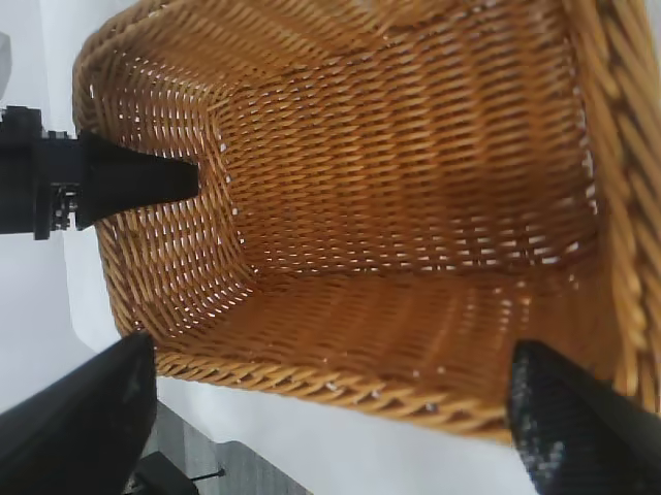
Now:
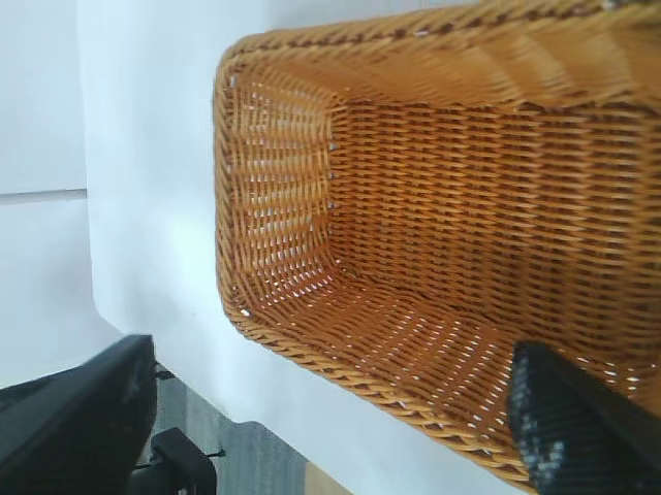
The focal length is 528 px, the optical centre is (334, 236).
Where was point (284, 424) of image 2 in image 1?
[263, 441]
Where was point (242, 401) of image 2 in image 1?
[221, 420]
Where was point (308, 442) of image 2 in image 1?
[288, 459]
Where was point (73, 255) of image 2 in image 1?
[49, 279]
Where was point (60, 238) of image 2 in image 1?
[34, 262]
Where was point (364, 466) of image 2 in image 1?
[344, 481]
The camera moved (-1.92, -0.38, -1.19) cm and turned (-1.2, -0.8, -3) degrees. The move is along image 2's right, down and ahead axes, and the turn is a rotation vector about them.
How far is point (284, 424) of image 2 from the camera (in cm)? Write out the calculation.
Match in image 1: (263, 441)
Lens distortion: small
Corrected for the turn = (263, 441) rotated by (1.2, 0.8, 3) degrees = (261, 424)
Parallax in x = 261 - 284 = -23 px
Pixels from centre = 261 - 334 = -73 px
Depth = (focal length × move right - pixels from centre × move ahead) / parallax = (528 × (-1.92) - (-73) × (-1.19)) / (-23) = (-1013.76 - 86.87) / (-23) = -1100.63 / (-23) = 47.9 cm
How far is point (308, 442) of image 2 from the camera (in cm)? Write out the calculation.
Match in image 1: (288, 459)
Lens distortion: small
Corrected for the turn = (288, 459) rotated by (1.2, 0.8, 3) degrees = (285, 443)
Parallax in x = 285 - 308 = -23 px
Pixels from centre = 285 - 334 = -49 px
Depth = (focal length × move right - pixels from centre × move ahead) / parallax = (528 × (-1.92) - (-49) × (-1.19)) / (-23) = (-1013.76 - 58.31) / (-23) = -1072.07 / (-23) = 46.6 cm
